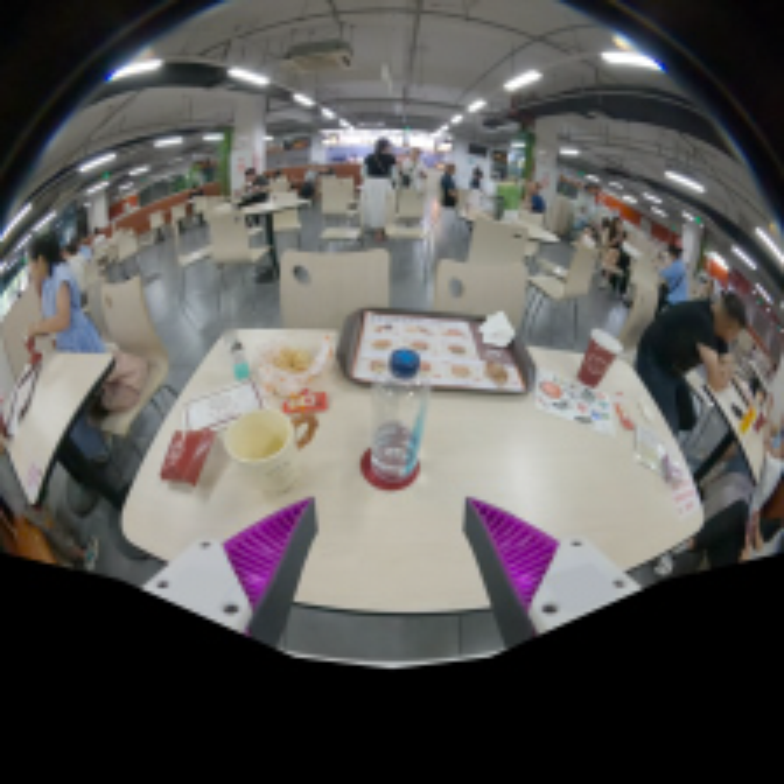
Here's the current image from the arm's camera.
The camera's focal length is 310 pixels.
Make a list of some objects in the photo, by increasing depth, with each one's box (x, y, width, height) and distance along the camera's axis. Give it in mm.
1. clear plastic water bottle: [371, 350, 59, 133]; 316 mm
2. red ketchup packet: [161, 427, 56, 59]; 385 mm
3. yellow cup: [224, 410, 94, 84]; 412 mm
4. food basket: [256, 336, 80, 63]; 521 mm
5. red ketchup packet: [284, 388, 45, 25]; 537 mm
6. small teal bottle: [231, 340, 17, 42]; 547 mm
7. red paper cup: [578, 329, 45, 59]; 556 mm
8. brown serving tray: [336, 308, 200, 88]; 692 mm
9. crumpled white napkin: [480, 312, 34, 34]; 718 mm
10. beige chair: [434, 259, 94, 70]; 877 mm
11. beige chair: [280, 248, 108, 81]; 879 mm
12. beige chair: [620, 284, 38, 80]; 1174 mm
13. beige chair: [466, 217, 62, 49]; 1628 mm
14. beige chair: [528, 248, 67, 95]; 1692 mm
15. beige chair: [206, 210, 64, 70]; 1777 mm
16. beige chair: [273, 192, 28, 56]; 2874 mm

